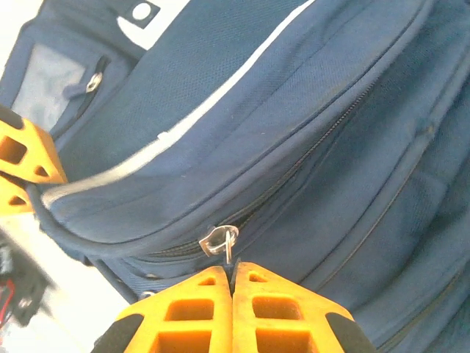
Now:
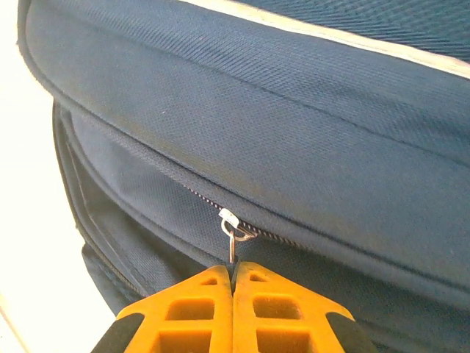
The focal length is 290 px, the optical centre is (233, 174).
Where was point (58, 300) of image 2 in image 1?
[98, 272]
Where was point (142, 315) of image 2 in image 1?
on the gripper
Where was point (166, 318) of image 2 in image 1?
on the gripper
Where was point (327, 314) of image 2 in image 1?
on the gripper
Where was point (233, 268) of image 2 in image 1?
on the gripper
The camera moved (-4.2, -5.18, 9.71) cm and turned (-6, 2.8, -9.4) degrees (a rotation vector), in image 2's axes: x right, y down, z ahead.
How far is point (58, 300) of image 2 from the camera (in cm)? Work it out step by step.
In image 1: (98, 272)
Lens distortion: small
Without the rotation = (98, 272) rotated by (6, -2.8, 9.4) degrees = (72, 217)
Parallax in y = 217 - 300 = -83 px
Pixels from centre = 217 - 174 = 43 px
Depth = (focal length * move down - pixels from centre * move ahead) / parallax = (290 * (-5.18) - 43 * 9.71) / (-83) = (-1502.2 - 417.53) / (-83) = -1919.73 / (-83) = 23.1 cm
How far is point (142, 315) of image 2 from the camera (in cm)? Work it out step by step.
In image 1: it moves with the camera, so can't triangulate
Estimated depth ≈ 6.2 cm
